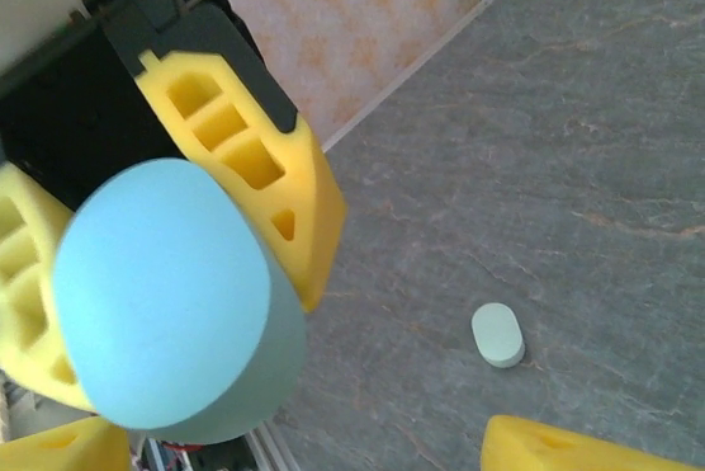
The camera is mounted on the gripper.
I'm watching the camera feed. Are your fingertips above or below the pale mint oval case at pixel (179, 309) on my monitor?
below
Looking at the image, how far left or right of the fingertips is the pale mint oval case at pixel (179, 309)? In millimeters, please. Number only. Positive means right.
-21
